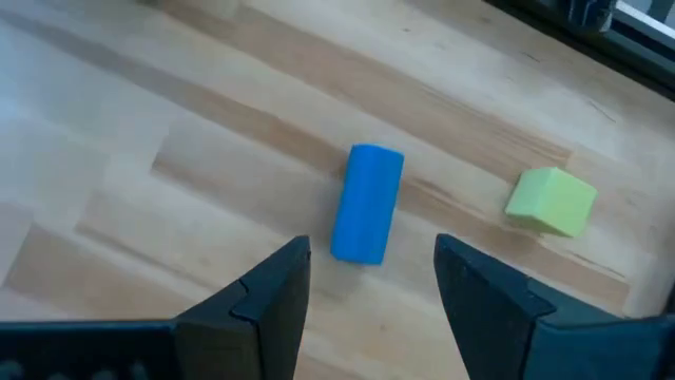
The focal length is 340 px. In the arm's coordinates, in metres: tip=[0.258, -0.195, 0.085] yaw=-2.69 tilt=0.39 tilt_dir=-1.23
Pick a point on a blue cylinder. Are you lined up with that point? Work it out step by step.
Blue cylinder: at (362, 227)
Going straight down, the gripper lands at: (359, 230)
Offset right in the picture ≈ 0.001 m
Offset up in the picture ≈ 0.002 m
Picture right, in the arm's axes = (cos(yaw), sin(yaw)) = (cos(-2.69), sin(-2.69)) = (-0.900, -0.436)
Picture up, in the arm's axes = (-sin(yaw), cos(yaw)) = (0.436, -0.900)
Move = offset right * picture right + offset up * picture up = 0.001 * (-0.900, -0.436) + 0.002 * (0.436, -0.900) = (0.000, -0.002) m
Target = tip + move = (0.258, -0.195) + (0.000, -0.002) = (0.258, -0.197) m
Distance to move = sqrt(0.000^2 + (-0.002)^2) = 0.002 m
Lined up (within 0.02 m)? 0.002 < 0.02, so yes
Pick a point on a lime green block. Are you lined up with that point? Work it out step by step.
Lime green block: at (550, 205)
Going straight down, the gripper lands at: (359, 230)
Offset right in the picture ≈ 0.104 m
Offset up in the picture ≈ 0.014 m
Picture right, in the arm's axes = (cos(yaw), sin(yaw)) = (cos(-2.69), sin(-2.69)) = (-0.900, -0.436)
Picture up, in the arm's axes = (-sin(yaw), cos(yaw)) = (0.436, -0.900)
Move = offset right * picture right + offset up * picture up = 0.104 * (-0.900, -0.436) + 0.014 * (0.436, -0.900) = (-0.087, -0.058) m
Target = tip + move = (0.258, -0.195) + (-0.087, -0.058) = (0.171, -0.253) m
Distance to move = sqrt((-0.087)^2 + (-0.058)^2) = 0.105 m
Lined up (within 0.02 m)? 0.105 >= 0.02, so no
